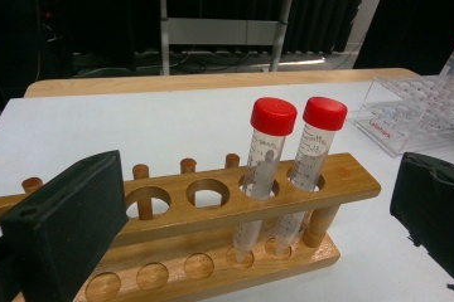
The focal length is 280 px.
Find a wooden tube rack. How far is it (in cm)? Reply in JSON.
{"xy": [168, 262], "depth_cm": 18.6}
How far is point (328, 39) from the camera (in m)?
2.465
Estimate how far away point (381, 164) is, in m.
0.326
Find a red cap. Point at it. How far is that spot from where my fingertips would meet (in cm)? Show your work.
Where the fingertips would meet: at (255, 169), depth ≈ 11.4 cm
Red cap: at (274, 116), depth ≈ 12.3 cm
Forward = object depth - fingertip depth = 12.3 - 11.4 = 0.9 cm
Right of the fingertips ≈ 0.9 cm
Down from the fingertips ≈ -2.3 cm
Total distance = √(forward² + right² + down²) = √(0.9² + 0.9² + (-2.3)²) = 2.6 cm
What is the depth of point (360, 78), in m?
0.585
